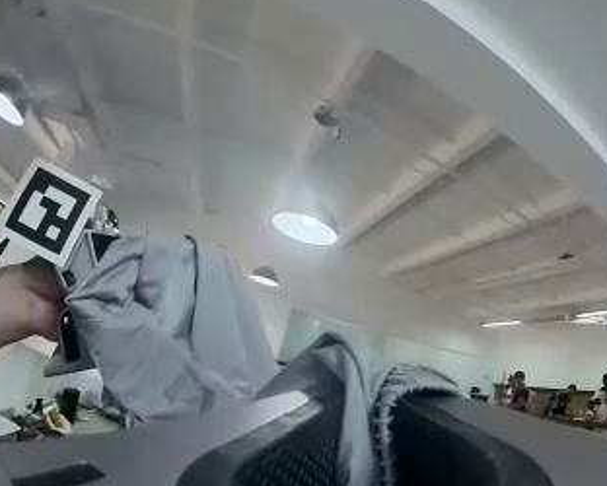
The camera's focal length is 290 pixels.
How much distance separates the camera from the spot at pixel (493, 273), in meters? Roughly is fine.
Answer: 4.99
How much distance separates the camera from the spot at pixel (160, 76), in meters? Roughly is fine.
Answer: 3.12
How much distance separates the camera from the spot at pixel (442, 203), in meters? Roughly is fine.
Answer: 3.88
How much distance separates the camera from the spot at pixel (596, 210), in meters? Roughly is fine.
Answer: 0.95
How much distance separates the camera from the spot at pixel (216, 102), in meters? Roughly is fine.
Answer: 3.38
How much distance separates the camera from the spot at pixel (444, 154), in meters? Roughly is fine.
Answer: 3.03
